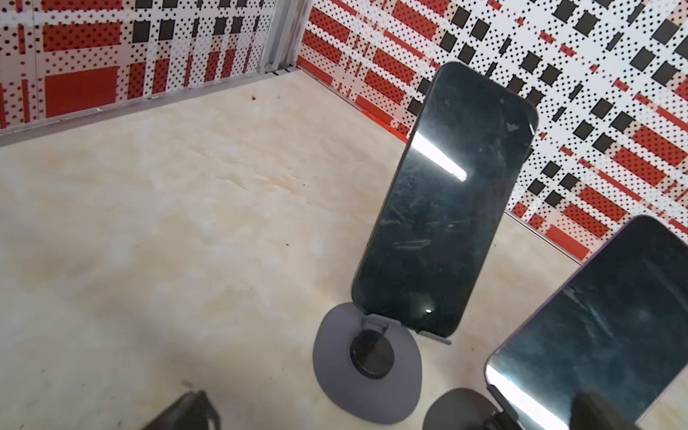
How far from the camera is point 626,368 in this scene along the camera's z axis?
0.661ft

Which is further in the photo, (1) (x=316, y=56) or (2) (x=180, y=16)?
(1) (x=316, y=56)

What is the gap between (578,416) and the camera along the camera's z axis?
8.7 cm

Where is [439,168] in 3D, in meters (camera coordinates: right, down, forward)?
(0.057, -0.026, 0.218)

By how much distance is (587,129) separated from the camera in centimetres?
48.1

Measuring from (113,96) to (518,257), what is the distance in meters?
0.487

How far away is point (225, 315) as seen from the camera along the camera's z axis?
0.865 feet

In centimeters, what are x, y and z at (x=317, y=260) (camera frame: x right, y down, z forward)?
(-1.9, 3.5, 32.7)

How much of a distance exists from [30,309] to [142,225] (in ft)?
0.255

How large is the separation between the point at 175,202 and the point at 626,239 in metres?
0.322

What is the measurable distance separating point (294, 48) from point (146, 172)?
1.188ft

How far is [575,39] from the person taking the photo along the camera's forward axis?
1.446 ft

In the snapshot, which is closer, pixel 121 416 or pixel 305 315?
pixel 121 416

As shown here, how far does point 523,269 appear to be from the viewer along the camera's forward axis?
43.5 cm

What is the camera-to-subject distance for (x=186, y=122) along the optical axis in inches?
15.20

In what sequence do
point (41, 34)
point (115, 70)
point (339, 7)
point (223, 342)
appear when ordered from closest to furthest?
point (223, 342)
point (41, 34)
point (115, 70)
point (339, 7)

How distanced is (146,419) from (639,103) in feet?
1.882

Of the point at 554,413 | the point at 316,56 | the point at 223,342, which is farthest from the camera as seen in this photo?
the point at 316,56

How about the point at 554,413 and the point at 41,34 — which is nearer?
the point at 554,413

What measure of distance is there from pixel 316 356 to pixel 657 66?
1.628 ft

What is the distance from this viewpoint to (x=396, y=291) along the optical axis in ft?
0.741

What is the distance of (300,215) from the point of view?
1.173 feet

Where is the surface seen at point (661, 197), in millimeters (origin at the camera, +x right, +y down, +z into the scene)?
(437, -22, 473)
